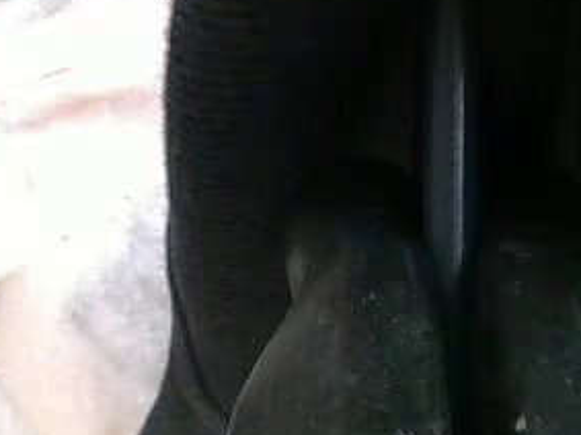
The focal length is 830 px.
Calculate the distance from point [74, 13] to point [475, 136]. In centimetres, please. -> 100.3 centimeters
With point [397, 314] as zero, what's the depth of point [74, 13] (centimetres)? -> 94.7 centimeters
Depth estimate for point [115, 21], please. In centimetres, please. -> 100.1 centimeters
Determine whether point [60, 304] is positioned at a distance of less than 110 centimeters from the camera. (yes/no) -> yes
What's the camera depth reading for point [206, 189] (centimetres)? -> 9.3 centimeters
Is the camera closer to point [13, 152] than to point [475, 136]? (yes/no) -> no
